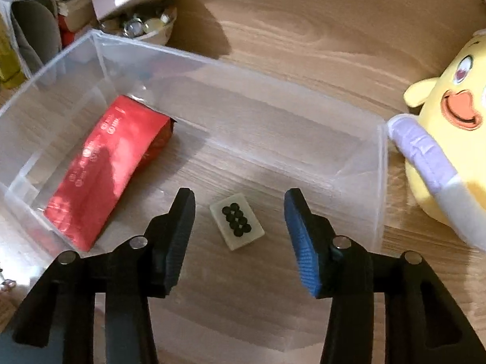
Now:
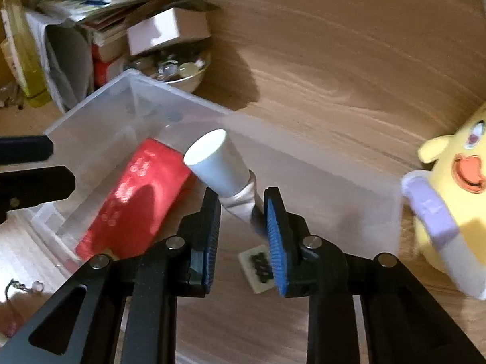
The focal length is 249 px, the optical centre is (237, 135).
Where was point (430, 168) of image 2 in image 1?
[417, 112]
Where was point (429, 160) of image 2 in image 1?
[416, 104]
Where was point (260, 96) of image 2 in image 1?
[232, 48]
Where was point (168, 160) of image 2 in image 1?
[138, 116]
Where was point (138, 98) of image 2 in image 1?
[104, 60]
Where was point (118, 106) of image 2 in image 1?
[84, 69]
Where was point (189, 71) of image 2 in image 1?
[155, 27]
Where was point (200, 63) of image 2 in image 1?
[165, 18]
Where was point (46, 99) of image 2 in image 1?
[21, 79]
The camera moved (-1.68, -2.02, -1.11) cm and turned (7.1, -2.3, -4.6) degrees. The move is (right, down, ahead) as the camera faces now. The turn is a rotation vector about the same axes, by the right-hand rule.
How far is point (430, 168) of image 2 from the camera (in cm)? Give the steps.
Match in image 1: (417, 112)
Lens distortion: too large to triangulate
Depth ≈ 24.0 cm
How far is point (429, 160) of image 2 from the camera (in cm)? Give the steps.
Match in image 1: (416, 104)
Lens distortion: too large to triangulate
Depth ≈ 22.3 cm
